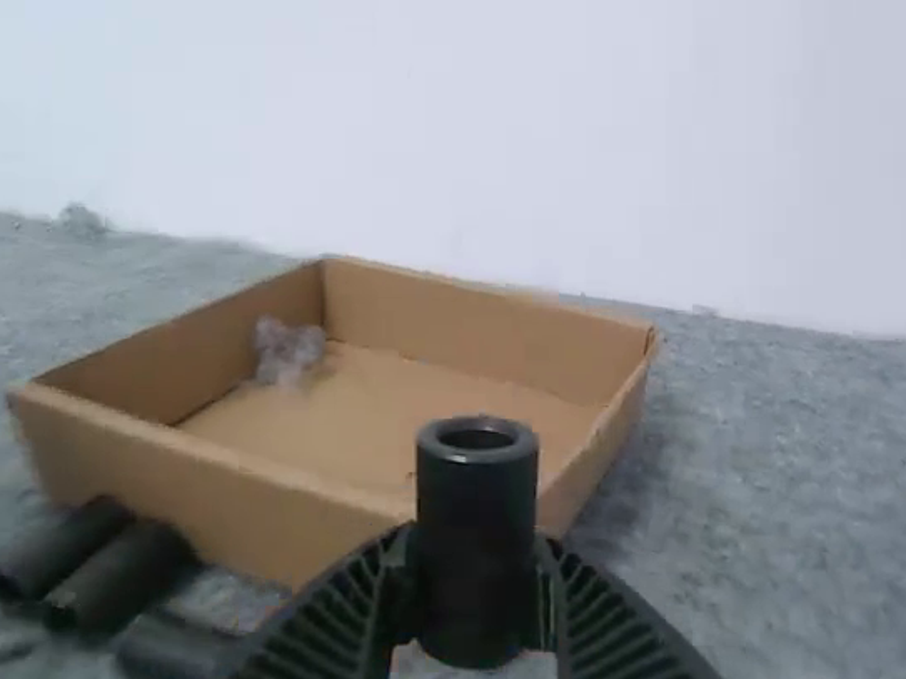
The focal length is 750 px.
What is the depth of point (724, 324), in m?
0.413
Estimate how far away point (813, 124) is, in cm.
35.6
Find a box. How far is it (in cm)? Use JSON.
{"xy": [156, 449], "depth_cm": 19.7}
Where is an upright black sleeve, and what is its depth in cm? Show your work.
Pixel: (476, 524)
Opposite edges: (471, 668), (473, 416)
Size in pixels = sqrt((473 - 471)^2 + (668 - 416)^2) = 252 px
True size: about 3.9 cm
Distance = focal length * true size / size in pixels = 750 * 3.9 / 252 = 11.6 cm
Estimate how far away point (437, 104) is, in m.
0.404
